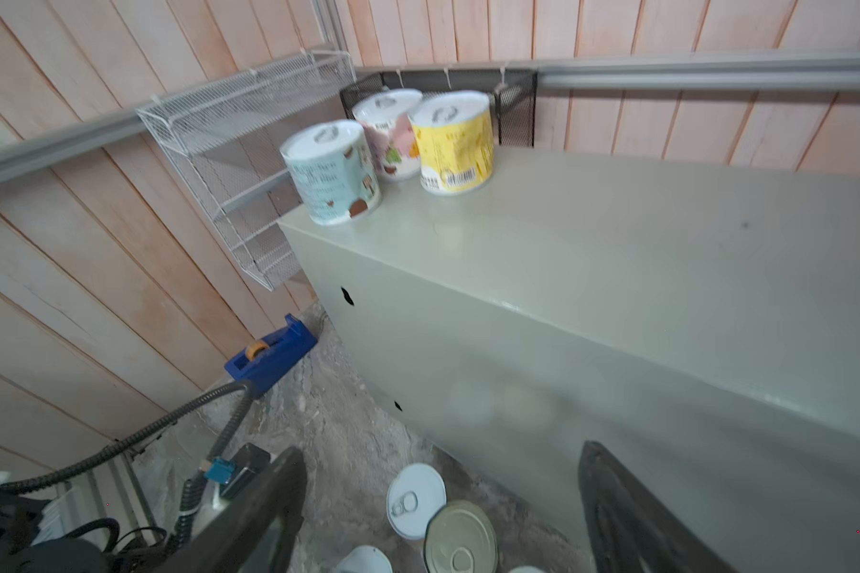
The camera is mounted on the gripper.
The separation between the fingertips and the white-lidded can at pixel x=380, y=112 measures 31.3 cm.
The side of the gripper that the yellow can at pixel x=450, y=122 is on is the right.
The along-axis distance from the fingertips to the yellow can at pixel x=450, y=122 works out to 23.2 cm.
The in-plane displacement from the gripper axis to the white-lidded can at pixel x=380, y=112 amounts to 5.2 cm left and 8.4 cm up.
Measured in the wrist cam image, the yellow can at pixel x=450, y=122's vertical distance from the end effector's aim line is 7.8 cm up.
